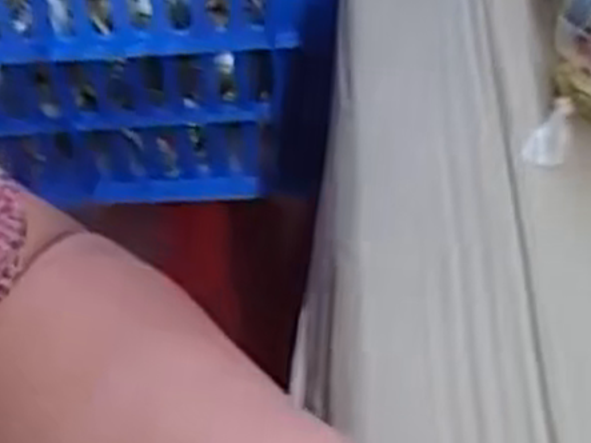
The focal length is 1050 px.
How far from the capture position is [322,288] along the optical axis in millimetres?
327

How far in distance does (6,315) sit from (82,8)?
0.296 meters

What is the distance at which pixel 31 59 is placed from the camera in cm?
54.9

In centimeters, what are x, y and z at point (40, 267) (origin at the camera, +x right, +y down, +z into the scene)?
(-7.3, 1.3, 31.1)

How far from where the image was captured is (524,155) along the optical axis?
325 millimetres

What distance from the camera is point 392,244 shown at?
1.034ft

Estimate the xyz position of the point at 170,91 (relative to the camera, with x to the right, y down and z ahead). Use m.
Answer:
(-0.072, -0.076, 0.612)

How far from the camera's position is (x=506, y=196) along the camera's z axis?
0.306 m

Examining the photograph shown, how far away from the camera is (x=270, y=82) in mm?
599

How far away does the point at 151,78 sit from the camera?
61.9 cm

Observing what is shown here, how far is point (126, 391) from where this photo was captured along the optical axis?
262 millimetres

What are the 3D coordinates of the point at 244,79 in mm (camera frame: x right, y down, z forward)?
(-29, -82, 604)

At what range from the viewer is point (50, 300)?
301 mm
